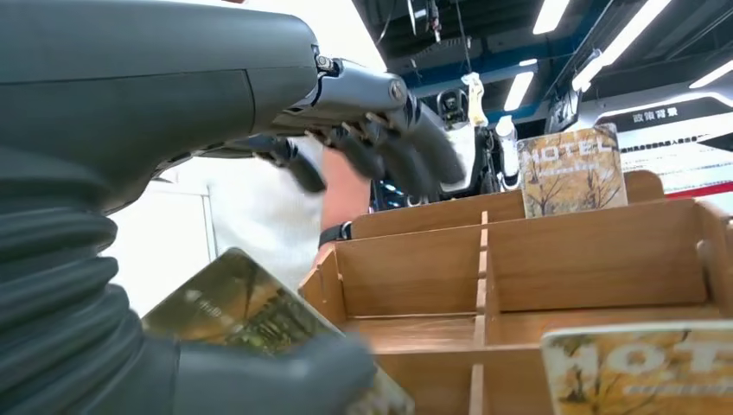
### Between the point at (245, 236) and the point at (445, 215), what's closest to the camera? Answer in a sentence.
It looks like the point at (445, 215) is nearer.

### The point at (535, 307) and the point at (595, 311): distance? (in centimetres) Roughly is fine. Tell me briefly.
Roughly 3 cm.

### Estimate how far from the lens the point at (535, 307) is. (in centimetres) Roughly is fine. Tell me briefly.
About 19 cm.

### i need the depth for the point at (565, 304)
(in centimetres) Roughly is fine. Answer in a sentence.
It's roughly 19 cm from the lens.

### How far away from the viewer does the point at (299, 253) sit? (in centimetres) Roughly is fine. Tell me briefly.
Maybe 68 cm.

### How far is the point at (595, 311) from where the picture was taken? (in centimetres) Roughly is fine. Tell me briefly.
About 18 cm.

